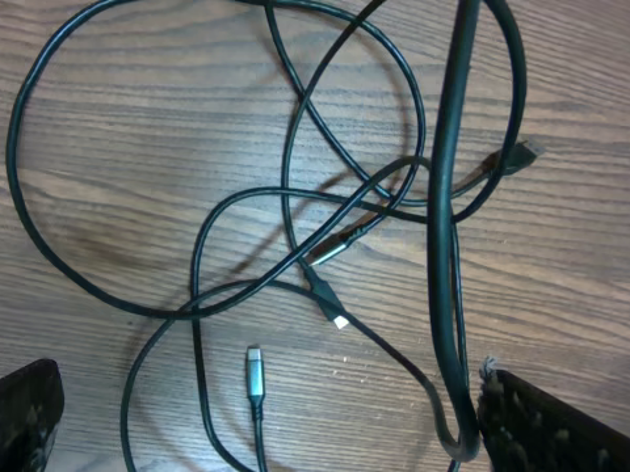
Work out whether the surface at (x=164, y=395) or the surface at (x=534, y=442) is the more distant one.
Answer: the surface at (x=164, y=395)
Does the surface at (x=55, y=41) lie beyond 13 inches of the camera? True or false?
Answer: false
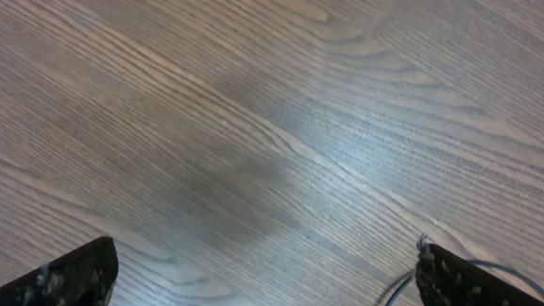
Does the surface at (x=121, y=109) lie beyond 30 inches of the camera? True or false?
Answer: false
